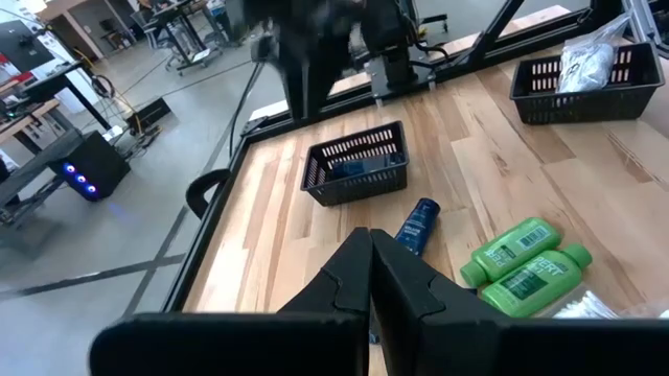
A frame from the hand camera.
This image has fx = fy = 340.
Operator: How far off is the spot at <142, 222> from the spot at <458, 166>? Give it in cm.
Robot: 267.3 cm
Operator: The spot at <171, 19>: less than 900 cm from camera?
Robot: yes
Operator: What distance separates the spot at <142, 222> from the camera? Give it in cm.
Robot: 256.2 cm
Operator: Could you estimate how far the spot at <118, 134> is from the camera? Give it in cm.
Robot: 398.0 cm
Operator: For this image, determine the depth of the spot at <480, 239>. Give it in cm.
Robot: 37.6 cm
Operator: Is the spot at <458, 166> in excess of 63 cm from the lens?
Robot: no
